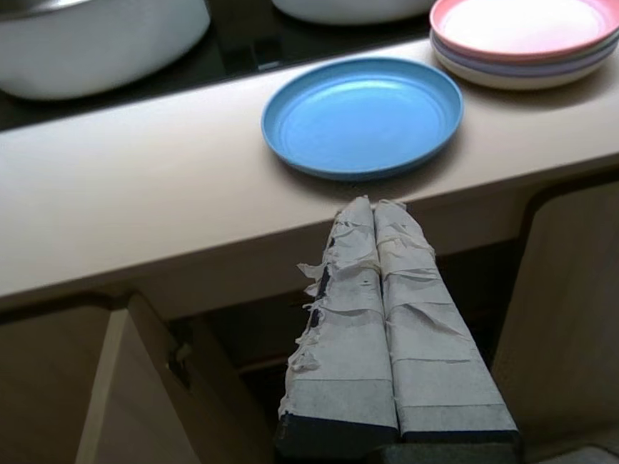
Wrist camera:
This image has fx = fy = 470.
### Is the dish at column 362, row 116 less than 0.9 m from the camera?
Yes

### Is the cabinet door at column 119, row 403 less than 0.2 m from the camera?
No

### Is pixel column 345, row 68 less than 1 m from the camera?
Yes

